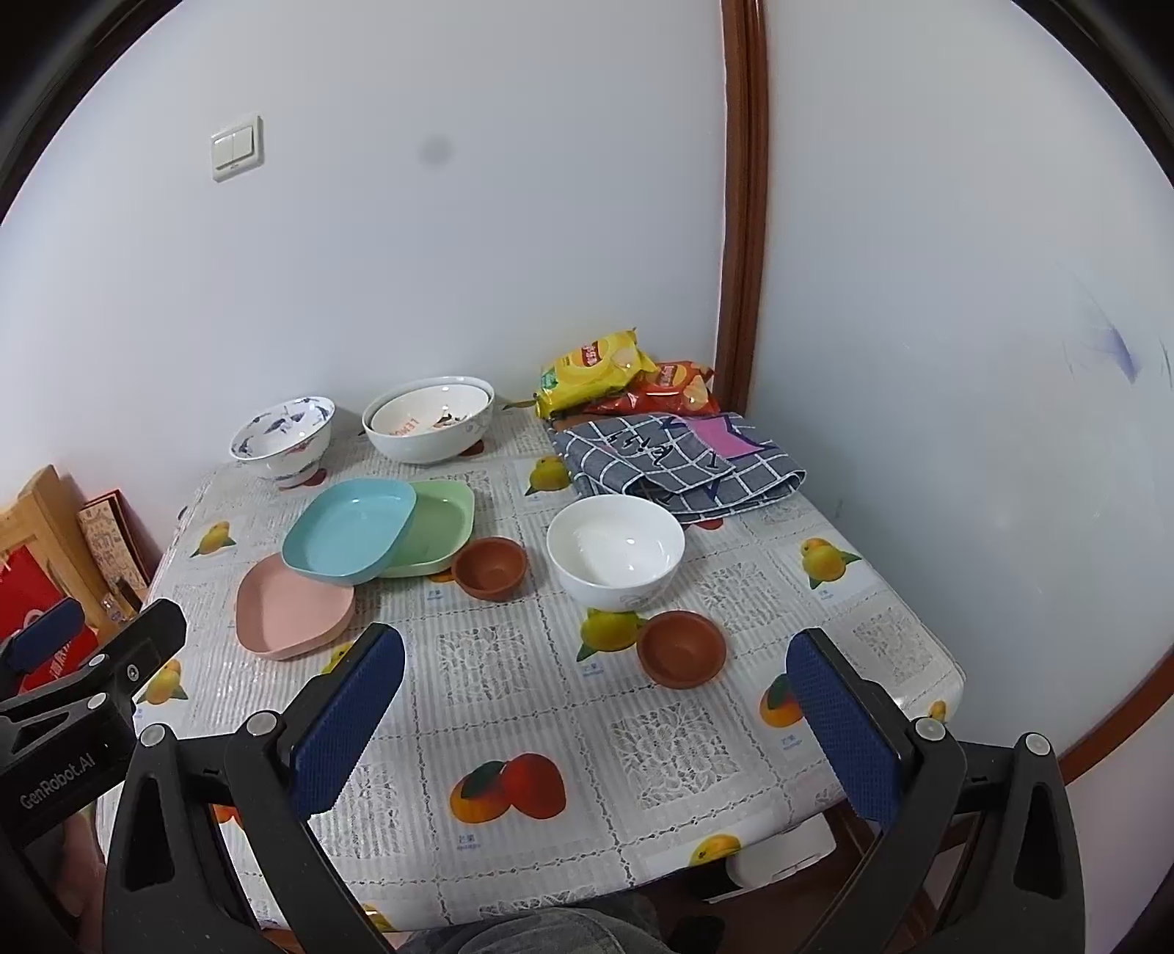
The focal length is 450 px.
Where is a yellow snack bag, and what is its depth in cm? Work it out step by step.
Location: (596, 369)
Edge pixels: (536, 395), (639, 350)
Span in pixels = √((639 - 536)² + (395 - 350)²) = 112 px
Real span ≈ 16.2 cm
Depth = focal length × real span / span in pixels = 450 × 16.2 / 112 = 65.1 cm
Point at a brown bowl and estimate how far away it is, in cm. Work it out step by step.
Location: (679, 643)
Edge pixels: (637, 649), (726, 649)
Span in pixels = 726 - 637 = 89 px
Real span ≈ 7.0 cm
Depth = focal length × real span / span in pixels = 450 × 7.0 / 89 = 35.4 cm
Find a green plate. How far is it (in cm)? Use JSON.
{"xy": [442, 518], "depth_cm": 49.7}
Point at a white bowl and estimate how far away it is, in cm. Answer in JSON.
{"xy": [613, 548], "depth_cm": 44.4}
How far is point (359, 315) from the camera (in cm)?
57.9
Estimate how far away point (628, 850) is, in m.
0.23
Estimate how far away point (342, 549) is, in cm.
40.8
